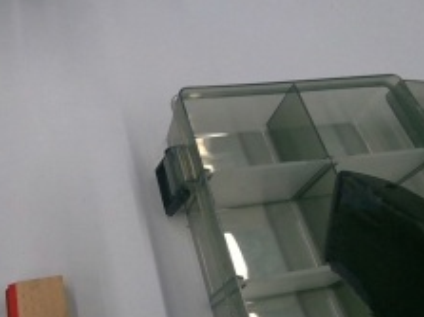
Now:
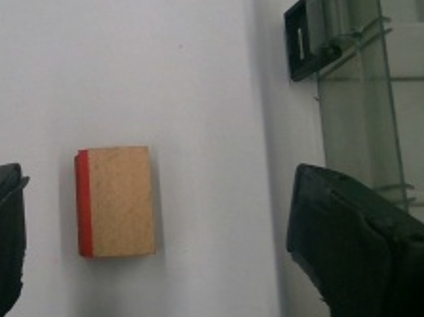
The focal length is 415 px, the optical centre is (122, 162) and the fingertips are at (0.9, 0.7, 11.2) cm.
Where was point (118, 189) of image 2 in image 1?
[41, 311]
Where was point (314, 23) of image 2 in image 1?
[170, 175]
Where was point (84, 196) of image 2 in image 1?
out of view
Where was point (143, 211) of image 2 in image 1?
out of view
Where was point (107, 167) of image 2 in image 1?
[31, 295]
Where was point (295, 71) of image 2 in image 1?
[167, 208]
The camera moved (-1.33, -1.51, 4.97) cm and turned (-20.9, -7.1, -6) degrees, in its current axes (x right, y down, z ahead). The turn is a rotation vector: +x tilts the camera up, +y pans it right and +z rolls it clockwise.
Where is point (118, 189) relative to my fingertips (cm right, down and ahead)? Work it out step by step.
In image 1: (41, 311)
Lens distortion: small
Without the rotation = (41, 311) rotated by (20.9, 7.1, 6) degrees = (90, 147)
Parallax in y = 147 - 189 = -42 px
Pixels from centre = 147 - 162 = -15 px
Depth = (focal length · move down - pixels from centre · move ahead) / parallax = (415 · (-1.51) - (-15) · 4.97) / (-42) = (-626.65 - (-74.55)) / (-42) = -552.1 / (-42) = 13.1 cm
Right of the camera = (x - centre x) · depth / focal length = (118 - 122) · 13.1 / 415 = -0.1 cm
Down from the camera = (y - centre y) · depth / focal length = (189 - 162) · 13.1 / 415 = 0.9 cm
Offset = (right, down, depth) - fingertips = (-0.1, 0.9, 13.1) - (0.9, 0.7, 11.2) = (-1.0, 0.2, 1.9) cm
Between the fingers? no
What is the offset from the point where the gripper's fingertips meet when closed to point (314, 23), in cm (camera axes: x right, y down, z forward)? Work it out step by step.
In image 1: (170, 175)
Lens distortion: small
Without the rotation = (170, 175) rotated by (20.9, 7.1, 6) degrees = (235, 25)
Parallax in x = 235 - 314 = -79 px
Pixels from centre = 235 - 122 = 113 px
Depth = (focal length · move right - pixels from centre · move ahead) / parallax = (415 · (-1.33) - 113 · 4.97) / (-79) = (-551.95 - 561.61) / (-79) = -1113.56 / (-79) = 14.1 cm
Right of the camera = (x - centre x) · depth / focal length = (314 - 122) · 14.1 / 415 = 6.5 cm
Down from the camera = (y - centre y) · depth / focal length = (23 - 162) · 14.1 / 415 = -4.7 cm
Offset = (right, down, depth) - fingertips = (6.5, -4.7, 14.1) - (0.9, 0.7, 11.2) = (5.6, -5.4, 2.9) cm
Between the fingers? no
